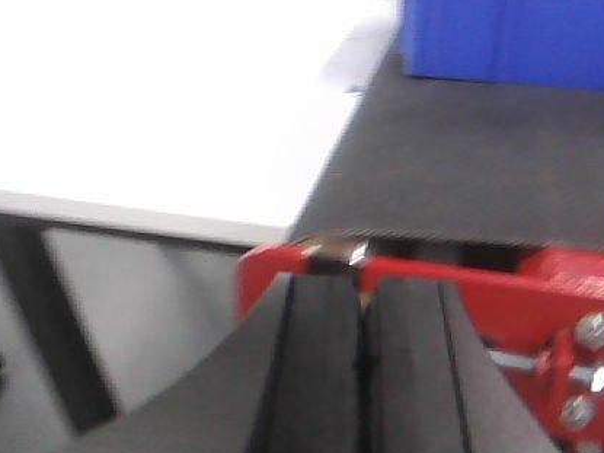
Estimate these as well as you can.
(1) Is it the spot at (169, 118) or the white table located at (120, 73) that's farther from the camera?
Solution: The white table located at (120, 73).
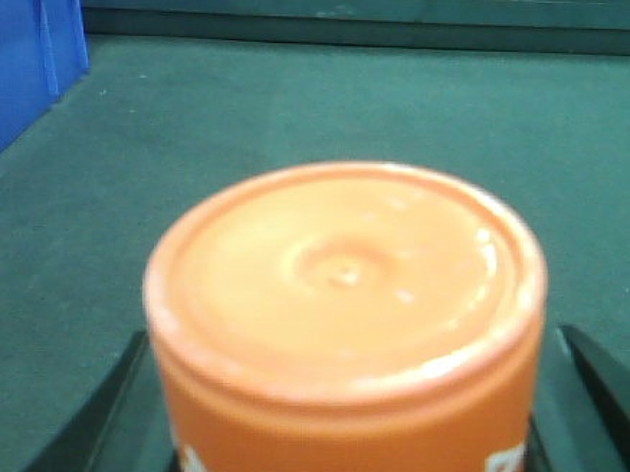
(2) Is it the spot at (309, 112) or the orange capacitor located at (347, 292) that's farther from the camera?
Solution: The spot at (309, 112).
